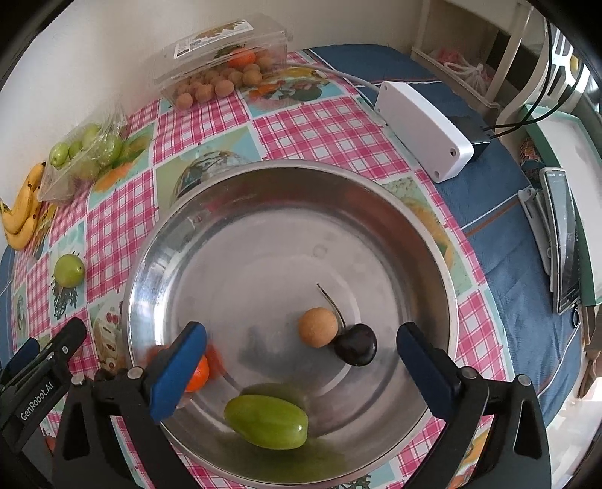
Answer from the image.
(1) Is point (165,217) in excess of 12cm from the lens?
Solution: yes
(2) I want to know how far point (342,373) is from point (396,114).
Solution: Estimated: 24.5cm.
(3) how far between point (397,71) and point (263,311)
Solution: Approximately 39.7cm.
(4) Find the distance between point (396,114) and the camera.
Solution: Maybe 19.0cm.
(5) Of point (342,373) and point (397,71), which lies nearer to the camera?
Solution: The nearer one is point (342,373).
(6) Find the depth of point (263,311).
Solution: Somewhere near 16.4cm.
